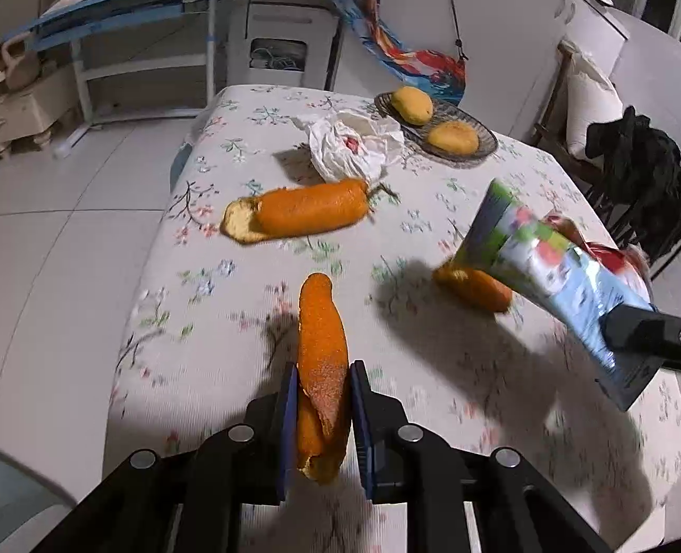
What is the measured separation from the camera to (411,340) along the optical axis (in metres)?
0.170

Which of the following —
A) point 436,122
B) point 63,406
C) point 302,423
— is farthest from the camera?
point 63,406

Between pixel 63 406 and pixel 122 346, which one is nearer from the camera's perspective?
pixel 122 346

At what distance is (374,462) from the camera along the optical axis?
0.068m

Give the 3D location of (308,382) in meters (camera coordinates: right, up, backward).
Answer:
(-0.011, -0.036, -0.106)

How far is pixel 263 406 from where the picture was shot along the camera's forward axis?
8.9 centimetres

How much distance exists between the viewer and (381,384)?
5.90 inches

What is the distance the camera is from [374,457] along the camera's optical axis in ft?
0.226

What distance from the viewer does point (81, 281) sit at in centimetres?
58.2

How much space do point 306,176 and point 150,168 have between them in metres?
0.890

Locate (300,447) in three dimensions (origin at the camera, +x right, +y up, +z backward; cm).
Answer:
(-1.2, -5.4, -9.2)

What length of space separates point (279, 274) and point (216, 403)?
0.256ft

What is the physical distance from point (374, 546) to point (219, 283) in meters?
0.149

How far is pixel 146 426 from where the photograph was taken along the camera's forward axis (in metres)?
0.109

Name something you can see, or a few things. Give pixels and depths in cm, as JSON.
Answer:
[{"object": "milk carton", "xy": [553, 274], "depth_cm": 10.4}, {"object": "woven tray", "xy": [472, 130], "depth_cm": 30.2}, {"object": "table", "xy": [196, 348], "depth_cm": 13.9}, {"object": "crumpled white plastic bag", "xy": [352, 146], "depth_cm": 22.9}]

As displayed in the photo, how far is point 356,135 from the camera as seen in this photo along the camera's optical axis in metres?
0.235

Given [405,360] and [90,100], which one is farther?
[90,100]

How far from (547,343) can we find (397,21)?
110.8 centimetres
